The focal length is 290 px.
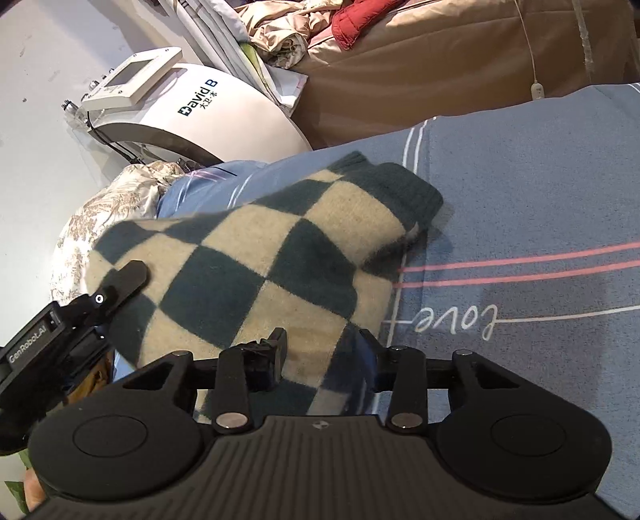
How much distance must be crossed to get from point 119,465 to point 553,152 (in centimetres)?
30.2

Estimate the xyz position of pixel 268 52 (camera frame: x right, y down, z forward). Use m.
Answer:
(-0.184, -0.689, 0.812)

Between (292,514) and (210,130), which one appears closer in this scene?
(292,514)

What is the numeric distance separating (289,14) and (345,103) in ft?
1.372

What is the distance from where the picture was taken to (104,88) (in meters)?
0.623

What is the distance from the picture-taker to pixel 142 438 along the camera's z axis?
4.3cm

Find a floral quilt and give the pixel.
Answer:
(100, 208)

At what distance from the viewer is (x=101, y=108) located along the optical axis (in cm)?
63.4

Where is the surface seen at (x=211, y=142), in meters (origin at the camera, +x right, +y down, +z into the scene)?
(-0.307, -0.321, 0.739)

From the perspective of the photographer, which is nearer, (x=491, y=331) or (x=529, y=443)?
(x=529, y=443)

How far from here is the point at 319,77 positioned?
0.891 meters

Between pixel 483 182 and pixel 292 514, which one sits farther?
pixel 483 182

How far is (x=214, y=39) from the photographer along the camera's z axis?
770mm

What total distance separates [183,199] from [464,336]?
645 mm

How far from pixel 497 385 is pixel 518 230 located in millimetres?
159

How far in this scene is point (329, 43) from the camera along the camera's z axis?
78.3cm

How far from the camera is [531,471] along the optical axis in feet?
0.110

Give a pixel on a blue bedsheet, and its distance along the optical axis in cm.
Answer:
[520, 180], 19.6 cm

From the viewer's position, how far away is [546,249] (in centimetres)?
16.4
